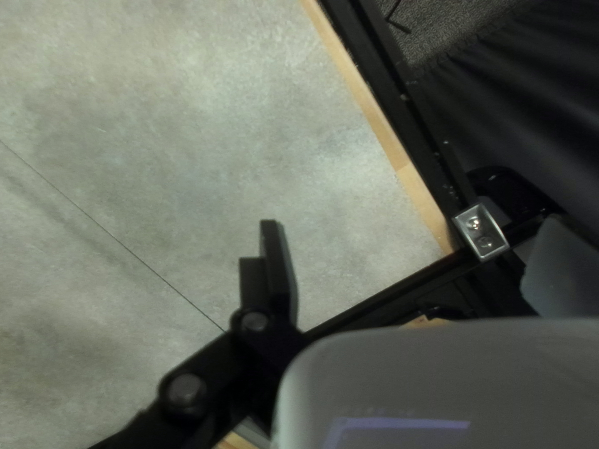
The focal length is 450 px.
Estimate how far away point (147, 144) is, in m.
0.25
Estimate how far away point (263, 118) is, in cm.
24.1
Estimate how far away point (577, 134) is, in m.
0.65
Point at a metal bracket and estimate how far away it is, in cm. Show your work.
Location: (474, 220)
Endpoints: (466, 209), (496, 254)
Apparent span = sqrt((496 - 466)^2 + (254 - 209)^2) = 54 px
Physical span: about 3.4 cm
Distance from the camera = focal length * physical span / apparent span = 450 * 3.4 / 54 = 28.3 cm
